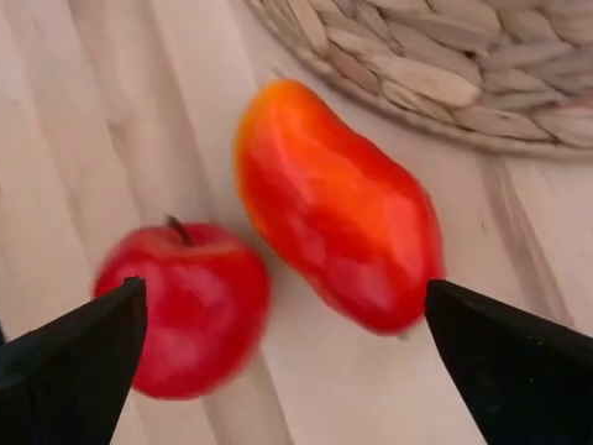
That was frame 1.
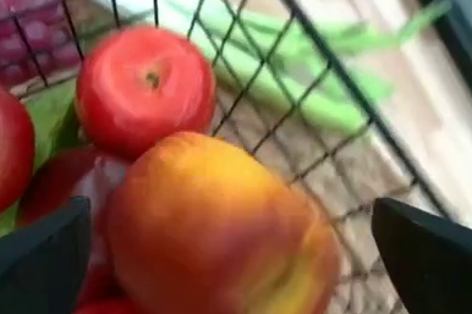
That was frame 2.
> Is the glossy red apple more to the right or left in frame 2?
left
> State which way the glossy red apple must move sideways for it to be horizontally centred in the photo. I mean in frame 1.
right
